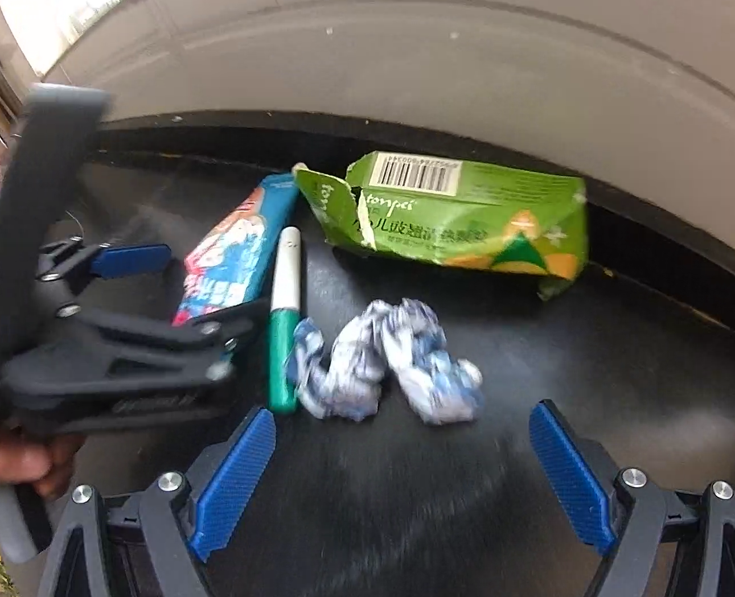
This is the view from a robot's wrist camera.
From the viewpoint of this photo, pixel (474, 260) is 5.3 in away.
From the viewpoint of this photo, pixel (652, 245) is 5.5 in away.
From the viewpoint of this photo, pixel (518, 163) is 6.4 in away.
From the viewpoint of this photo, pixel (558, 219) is 5.0 in away.
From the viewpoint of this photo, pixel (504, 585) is 3.9 in away.
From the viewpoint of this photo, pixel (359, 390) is 5.2 in away.
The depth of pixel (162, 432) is 6.2 in.
